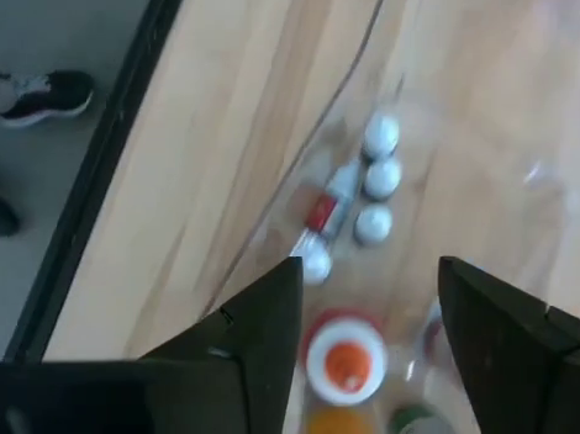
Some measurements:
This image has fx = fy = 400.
Looking at this photo, what's the depth of the white cap near 383,131 (metres)?
Answer: I'd estimate 0.208 m.
Do you know how wide the white cap near 383,131 is (metres)?
Answer: I'd estimate 0.018 m.
